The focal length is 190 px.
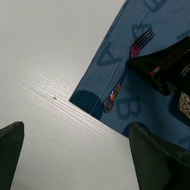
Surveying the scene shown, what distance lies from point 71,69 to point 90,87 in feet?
0.167

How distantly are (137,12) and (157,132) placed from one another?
0.275 m

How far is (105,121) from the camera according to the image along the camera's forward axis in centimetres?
38.3

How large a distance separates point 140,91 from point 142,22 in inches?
6.38

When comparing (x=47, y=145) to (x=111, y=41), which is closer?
(x=47, y=145)

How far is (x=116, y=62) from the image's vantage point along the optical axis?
41.3 centimetres

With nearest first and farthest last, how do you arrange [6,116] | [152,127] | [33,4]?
[6,116] → [33,4] → [152,127]

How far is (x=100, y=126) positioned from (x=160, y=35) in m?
0.260

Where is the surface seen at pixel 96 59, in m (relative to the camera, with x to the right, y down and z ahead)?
(0.002, -0.074, 0.398)

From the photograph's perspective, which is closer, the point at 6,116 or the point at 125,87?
the point at 6,116

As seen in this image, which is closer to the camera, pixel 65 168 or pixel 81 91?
pixel 65 168

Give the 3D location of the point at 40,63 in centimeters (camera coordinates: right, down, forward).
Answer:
(-10.4, -5.9, 36.1)

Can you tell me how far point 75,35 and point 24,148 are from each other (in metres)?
0.241

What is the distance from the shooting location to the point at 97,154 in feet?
1.207

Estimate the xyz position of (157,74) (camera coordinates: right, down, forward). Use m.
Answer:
(0.105, -0.035, 0.332)

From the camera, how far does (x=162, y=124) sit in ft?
1.395

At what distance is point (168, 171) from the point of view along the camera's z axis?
0.080 m

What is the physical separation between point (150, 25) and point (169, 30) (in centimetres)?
5.3

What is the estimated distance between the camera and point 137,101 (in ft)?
1.360

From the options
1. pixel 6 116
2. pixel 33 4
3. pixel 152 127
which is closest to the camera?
pixel 6 116

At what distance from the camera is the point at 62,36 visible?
0.384 m

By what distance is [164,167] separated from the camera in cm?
8.4

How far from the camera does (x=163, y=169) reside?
85 millimetres
